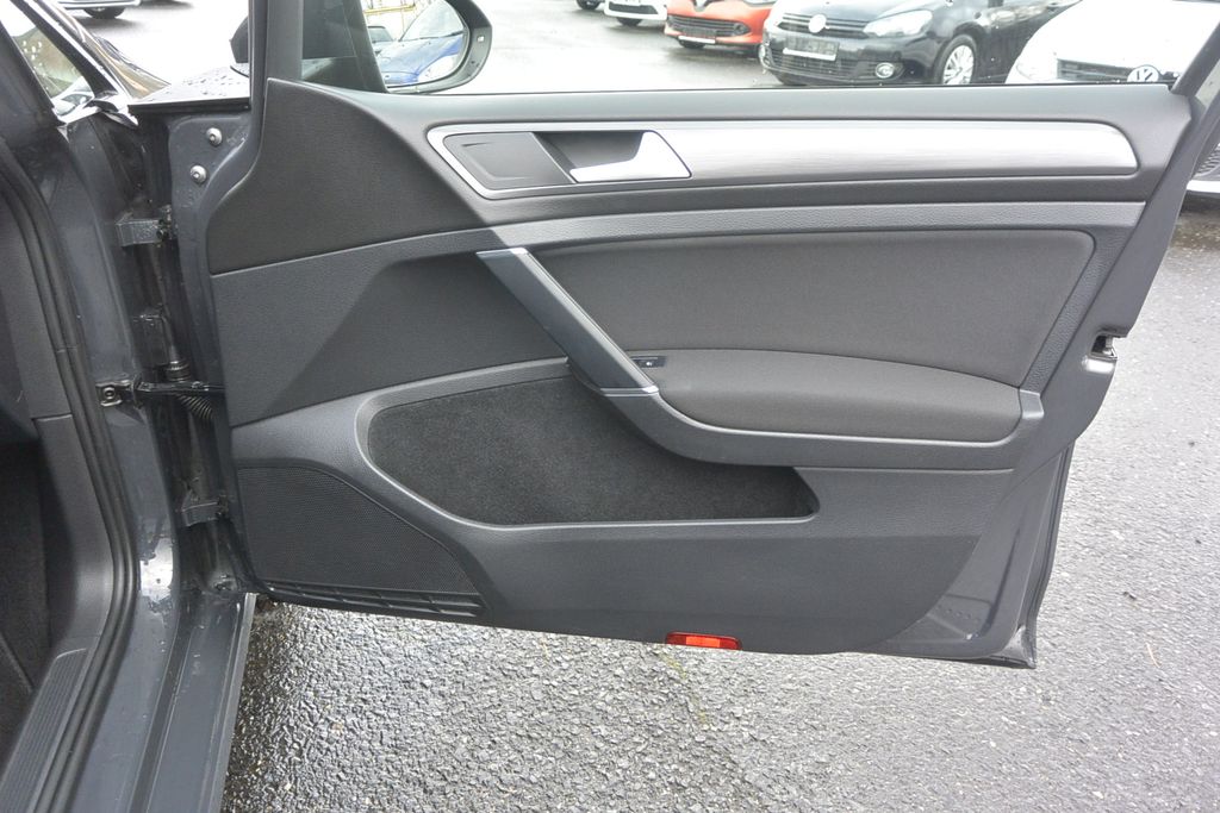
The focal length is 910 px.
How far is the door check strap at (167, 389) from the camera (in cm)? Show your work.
Opposite edges: (98, 393), (221, 388)
Real size: about 15.3 cm
Size in pixels = sqrt((221 - 98)^2 + (393 - 388)^2) = 123 px
Distance from the camera = focal length * real size / size in pixels = 910 * 15.3 / 123 = 113.2 cm
